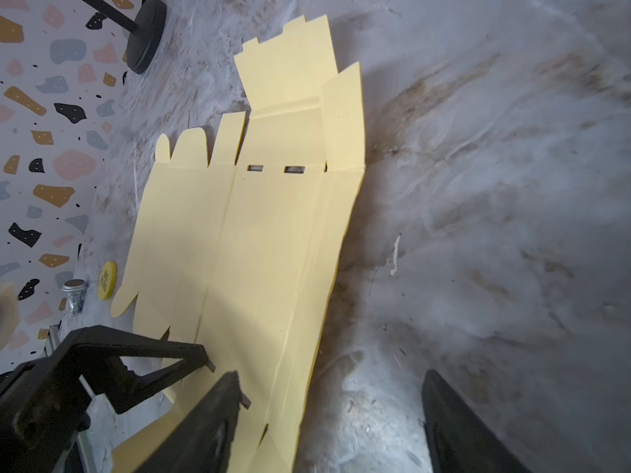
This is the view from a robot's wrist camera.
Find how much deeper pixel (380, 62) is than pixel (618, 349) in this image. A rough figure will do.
The distance from the camera to pixel (380, 62) exceeds that to pixel (618, 349) by 7cm.

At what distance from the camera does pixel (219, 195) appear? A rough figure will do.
The camera is separated from pixel (219, 195) by 23cm.

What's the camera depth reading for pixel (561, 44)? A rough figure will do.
Seen from the camera, pixel (561, 44) lies at a depth of 10cm.

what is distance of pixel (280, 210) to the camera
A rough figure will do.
In camera coordinates, pixel (280, 210) has a depth of 18cm.

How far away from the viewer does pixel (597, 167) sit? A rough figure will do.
Looking through the camera, pixel (597, 167) is about 9cm away.

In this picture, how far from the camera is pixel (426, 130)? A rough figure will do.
Pixel (426, 130) has a depth from the camera of 13cm.

